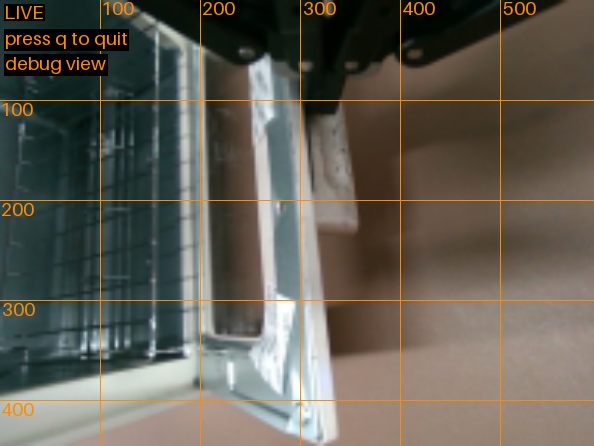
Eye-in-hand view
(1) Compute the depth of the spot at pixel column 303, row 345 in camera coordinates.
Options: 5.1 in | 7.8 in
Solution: 5.1 in
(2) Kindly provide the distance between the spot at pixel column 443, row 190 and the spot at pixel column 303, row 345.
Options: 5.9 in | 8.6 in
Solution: 5.9 in
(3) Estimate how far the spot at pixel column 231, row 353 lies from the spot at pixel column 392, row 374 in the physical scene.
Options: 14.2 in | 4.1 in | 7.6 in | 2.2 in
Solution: 4.1 in
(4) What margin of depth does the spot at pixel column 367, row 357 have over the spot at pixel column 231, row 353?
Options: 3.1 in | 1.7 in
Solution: 1.7 in
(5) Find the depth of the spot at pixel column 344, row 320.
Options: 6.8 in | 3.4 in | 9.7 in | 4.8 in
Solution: 9.7 in
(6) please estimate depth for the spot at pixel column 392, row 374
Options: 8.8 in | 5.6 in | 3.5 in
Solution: 8.8 in
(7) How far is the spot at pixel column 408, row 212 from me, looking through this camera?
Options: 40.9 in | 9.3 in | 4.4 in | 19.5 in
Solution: 9.3 in
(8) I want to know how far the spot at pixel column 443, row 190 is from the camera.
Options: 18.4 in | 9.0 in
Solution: 9.0 in
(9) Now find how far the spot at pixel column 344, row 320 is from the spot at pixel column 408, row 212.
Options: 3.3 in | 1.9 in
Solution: 3.3 in
